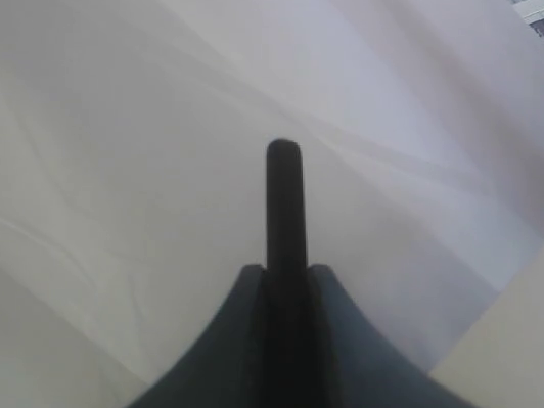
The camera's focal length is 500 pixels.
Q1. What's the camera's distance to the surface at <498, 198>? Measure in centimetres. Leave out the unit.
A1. 42.9

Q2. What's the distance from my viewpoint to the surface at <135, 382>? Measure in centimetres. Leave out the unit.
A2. 42.1

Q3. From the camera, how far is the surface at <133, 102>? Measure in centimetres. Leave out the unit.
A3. 38.7

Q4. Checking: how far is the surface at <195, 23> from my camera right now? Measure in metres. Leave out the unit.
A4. 0.383

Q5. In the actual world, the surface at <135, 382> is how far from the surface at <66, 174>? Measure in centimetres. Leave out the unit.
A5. 17.6

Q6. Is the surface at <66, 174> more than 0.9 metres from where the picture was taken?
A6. no

